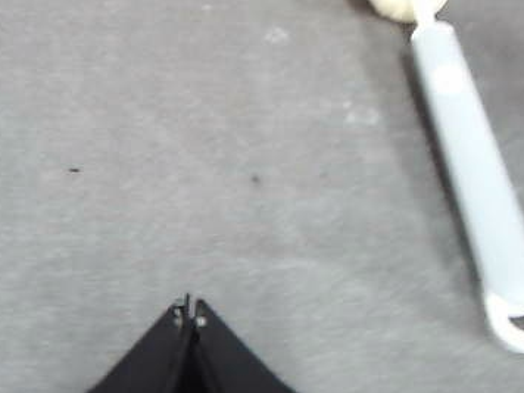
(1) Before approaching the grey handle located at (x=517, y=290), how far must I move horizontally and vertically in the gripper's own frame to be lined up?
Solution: It's 107mm to the right and 36mm down in the gripper's frame.
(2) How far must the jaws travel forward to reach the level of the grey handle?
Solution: 78mm in the pointing direction.
